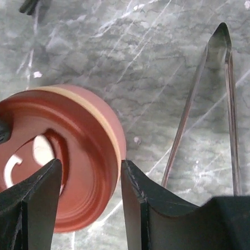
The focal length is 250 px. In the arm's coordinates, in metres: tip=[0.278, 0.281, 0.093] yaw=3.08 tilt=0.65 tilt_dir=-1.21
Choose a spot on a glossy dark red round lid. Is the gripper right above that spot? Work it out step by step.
Glossy dark red round lid: at (26, 112)
Where the gripper would land: (98, 156)
Gap right in the image ≈ -0.050 m
Gap up in the image ≈ 0.028 m
Image right, in the arm's axes = (cos(yaw), sin(yaw)) = (cos(3.08), sin(3.08)) = (-0.998, 0.062)
Image up, in the arm's axes = (-sin(yaw), cos(yaw)) = (-0.062, -0.998)
Move = gap right × image right + gap up × image up = -0.050 × (-0.998, 0.062) + 0.028 × (-0.062, -0.998) = (0.048, -0.031) m
New position = tip + move = (0.278, 0.281) + (0.048, -0.031) = (0.326, 0.250) m
Length of the move = √(0.048² + (-0.031)²) = 0.057 m
Lined up (within 0.02 m)? 0.057 ≥ 0.02, so no
